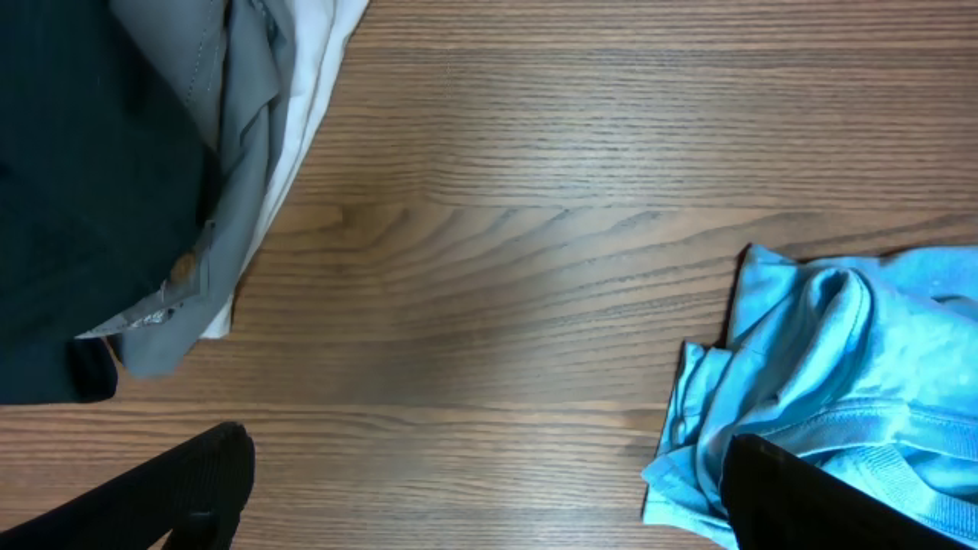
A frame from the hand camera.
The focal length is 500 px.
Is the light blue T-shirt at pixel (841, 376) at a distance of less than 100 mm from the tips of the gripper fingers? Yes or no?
no
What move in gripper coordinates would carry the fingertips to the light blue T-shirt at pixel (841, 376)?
right: 182 mm, then down: 86 mm, then forward: 135 mm
